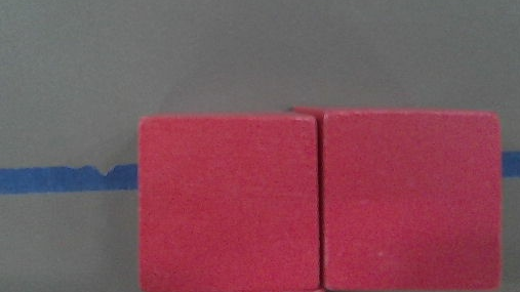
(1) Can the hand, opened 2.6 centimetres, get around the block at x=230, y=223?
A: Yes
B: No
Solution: B: No
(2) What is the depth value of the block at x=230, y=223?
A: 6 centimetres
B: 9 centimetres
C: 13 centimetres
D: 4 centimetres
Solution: C: 13 centimetres
